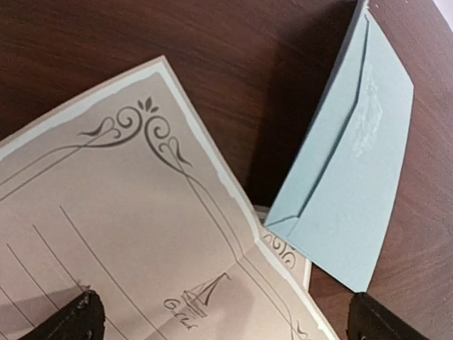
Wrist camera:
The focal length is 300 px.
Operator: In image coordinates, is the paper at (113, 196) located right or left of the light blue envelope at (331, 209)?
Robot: Left.
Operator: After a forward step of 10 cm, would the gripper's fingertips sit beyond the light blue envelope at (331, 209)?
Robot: Yes.
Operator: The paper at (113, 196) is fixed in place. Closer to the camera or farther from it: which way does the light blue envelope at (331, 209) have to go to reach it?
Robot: Closer.
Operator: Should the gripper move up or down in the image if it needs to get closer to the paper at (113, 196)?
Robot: Up.
